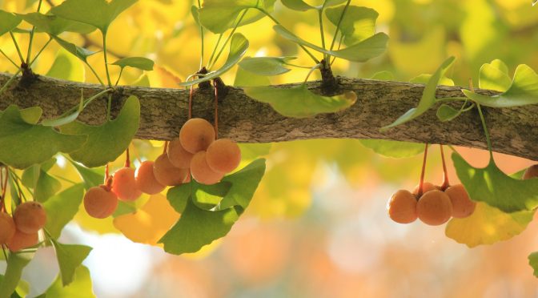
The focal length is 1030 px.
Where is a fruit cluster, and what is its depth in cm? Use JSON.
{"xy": [167, 169], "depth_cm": 69.4}
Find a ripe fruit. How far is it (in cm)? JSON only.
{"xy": [434, 207], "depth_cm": 68.8}
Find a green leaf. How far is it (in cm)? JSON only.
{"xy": [348, 52], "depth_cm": 61.6}
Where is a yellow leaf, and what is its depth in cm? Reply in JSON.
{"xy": [487, 226], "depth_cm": 74.0}
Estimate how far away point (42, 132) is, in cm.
62.5
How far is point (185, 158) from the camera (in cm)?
67.7
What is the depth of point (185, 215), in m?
0.701
